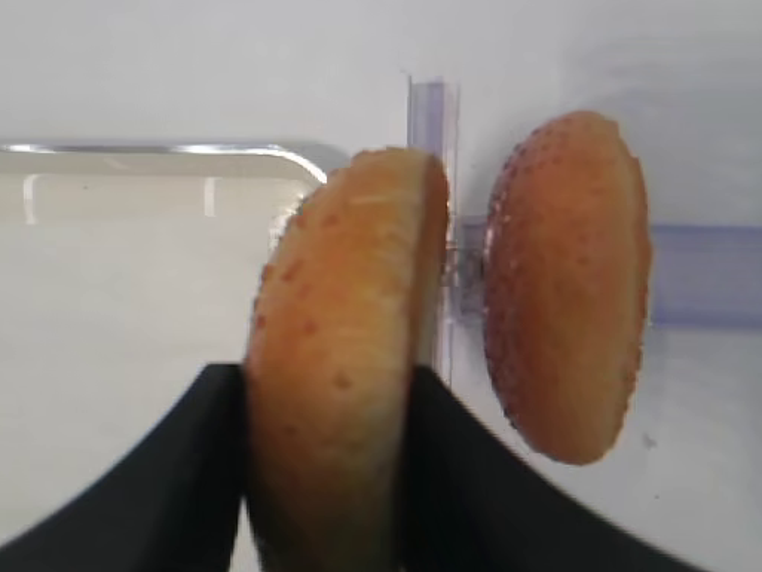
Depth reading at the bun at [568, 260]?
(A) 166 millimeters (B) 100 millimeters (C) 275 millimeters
A
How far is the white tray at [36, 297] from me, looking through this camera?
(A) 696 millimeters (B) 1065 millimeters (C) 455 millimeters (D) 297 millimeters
D
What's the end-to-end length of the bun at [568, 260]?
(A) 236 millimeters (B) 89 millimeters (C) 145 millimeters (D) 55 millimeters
B
